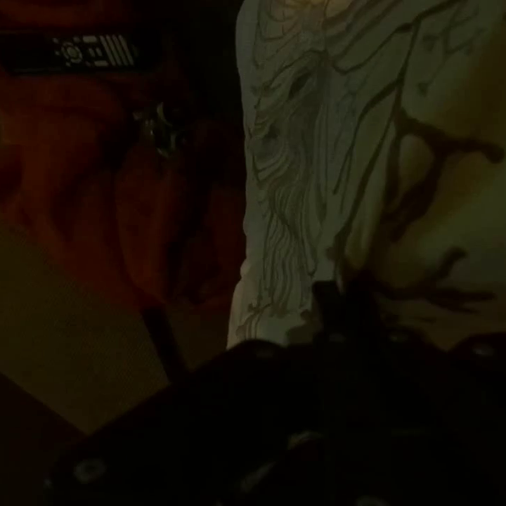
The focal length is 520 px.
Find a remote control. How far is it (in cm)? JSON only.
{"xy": [76, 52], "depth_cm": 61.7}
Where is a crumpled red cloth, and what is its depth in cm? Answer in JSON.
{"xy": [76, 176], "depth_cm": 66.9}
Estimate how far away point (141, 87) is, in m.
0.633
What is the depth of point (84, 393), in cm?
78.3
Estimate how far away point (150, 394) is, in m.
0.760
